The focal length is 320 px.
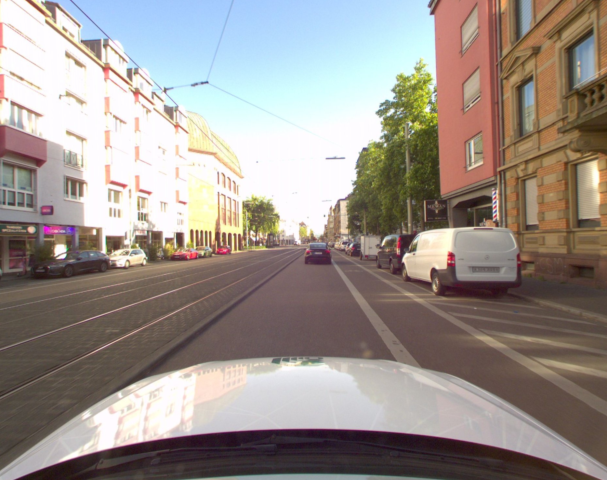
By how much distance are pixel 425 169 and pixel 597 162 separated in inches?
676

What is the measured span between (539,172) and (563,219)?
2.03 metres

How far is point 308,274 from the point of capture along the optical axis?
14906 mm

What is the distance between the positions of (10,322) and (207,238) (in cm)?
4258

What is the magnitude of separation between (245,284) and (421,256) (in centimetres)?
591

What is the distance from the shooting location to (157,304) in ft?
25.2

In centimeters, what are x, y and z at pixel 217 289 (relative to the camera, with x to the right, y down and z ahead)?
(-279, 157, 1007)

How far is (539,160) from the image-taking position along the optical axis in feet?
37.5

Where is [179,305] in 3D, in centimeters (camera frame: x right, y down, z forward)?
(-300, 155, 747)

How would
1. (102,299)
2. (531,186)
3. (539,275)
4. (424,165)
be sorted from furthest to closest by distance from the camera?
(424,165), (531,186), (539,275), (102,299)

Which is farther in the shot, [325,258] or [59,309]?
[325,258]

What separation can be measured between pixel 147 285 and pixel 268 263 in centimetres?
1140

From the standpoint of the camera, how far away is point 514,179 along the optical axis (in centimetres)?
1294

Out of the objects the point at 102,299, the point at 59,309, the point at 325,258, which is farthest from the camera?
the point at 325,258

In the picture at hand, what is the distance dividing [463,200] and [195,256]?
28516 mm

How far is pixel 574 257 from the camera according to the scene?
394 inches

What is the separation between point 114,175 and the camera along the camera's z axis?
25086 mm

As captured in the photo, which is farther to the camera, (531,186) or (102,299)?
(531,186)

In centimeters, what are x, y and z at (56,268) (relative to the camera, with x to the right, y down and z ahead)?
(-1372, 155, 1699)

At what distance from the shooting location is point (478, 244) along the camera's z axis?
27.0ft

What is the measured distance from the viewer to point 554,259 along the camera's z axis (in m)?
10.8

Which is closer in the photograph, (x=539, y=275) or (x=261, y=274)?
(x=539, y=275)

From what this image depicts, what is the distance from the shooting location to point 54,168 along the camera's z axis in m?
19.7
